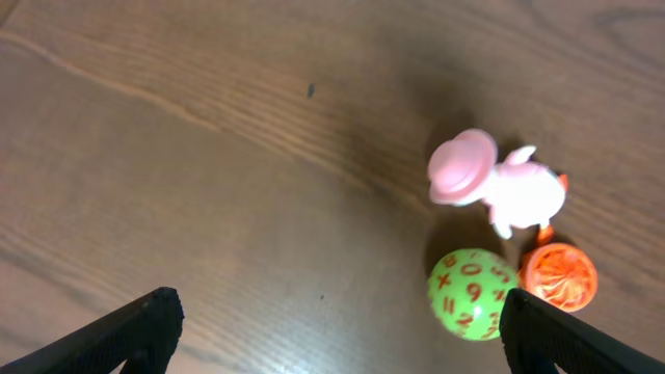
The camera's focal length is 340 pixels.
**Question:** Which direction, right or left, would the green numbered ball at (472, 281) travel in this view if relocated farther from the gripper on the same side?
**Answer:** right

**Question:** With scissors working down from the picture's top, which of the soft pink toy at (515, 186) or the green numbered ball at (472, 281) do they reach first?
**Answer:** the soft pink toy

